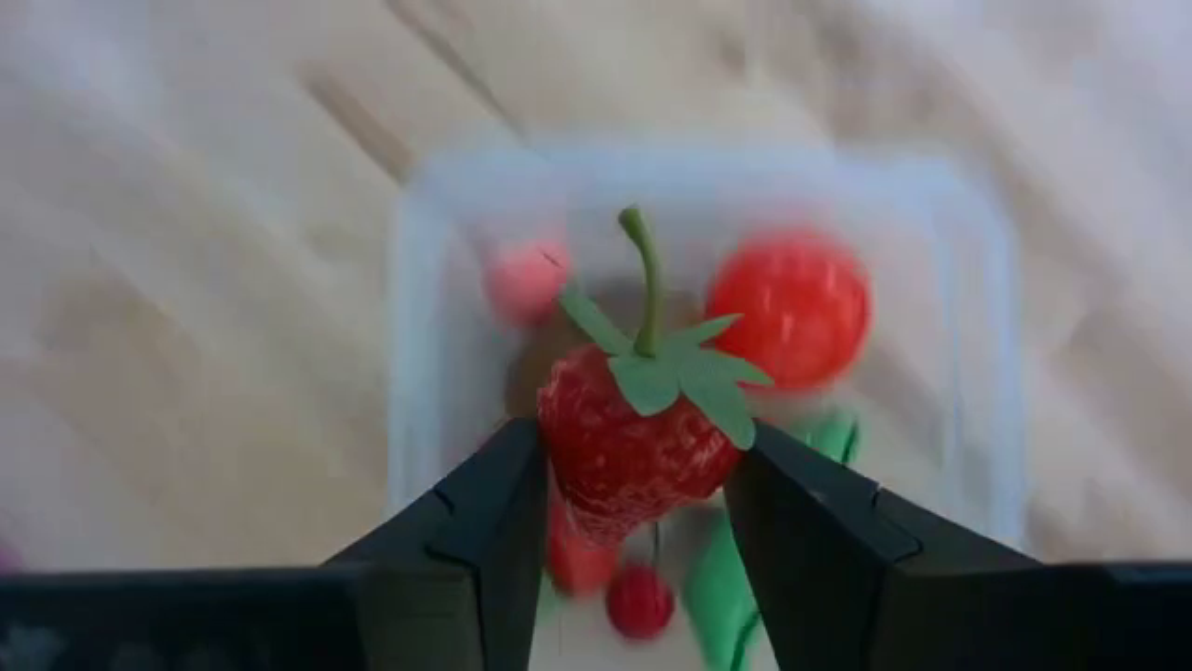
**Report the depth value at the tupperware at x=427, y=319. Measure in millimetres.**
approx. 217 millimetres

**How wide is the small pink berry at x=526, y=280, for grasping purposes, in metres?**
approx. 0.027 metres

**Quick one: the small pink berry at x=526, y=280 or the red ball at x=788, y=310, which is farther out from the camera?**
the small pink berry

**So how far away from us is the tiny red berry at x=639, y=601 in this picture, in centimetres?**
approx. 21.5 centimetres

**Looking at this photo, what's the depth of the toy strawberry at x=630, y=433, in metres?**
approx. 0.088 metres

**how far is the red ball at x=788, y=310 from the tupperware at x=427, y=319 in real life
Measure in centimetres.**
approx. 12.4 centimetres

